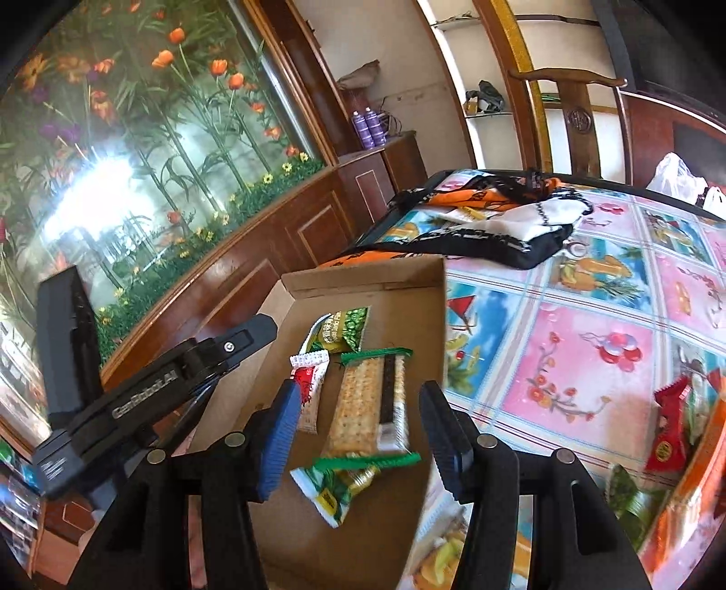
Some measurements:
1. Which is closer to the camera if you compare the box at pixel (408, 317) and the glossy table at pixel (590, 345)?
The glossy table is in front.
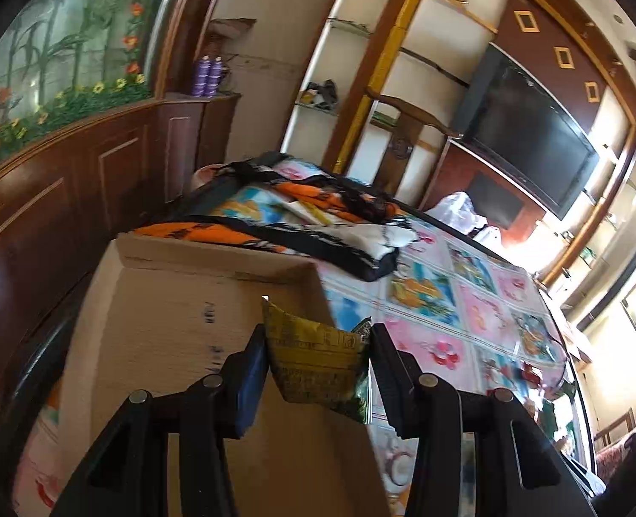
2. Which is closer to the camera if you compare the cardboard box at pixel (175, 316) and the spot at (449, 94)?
The cardboard box at pixel (175, 316) is in front.
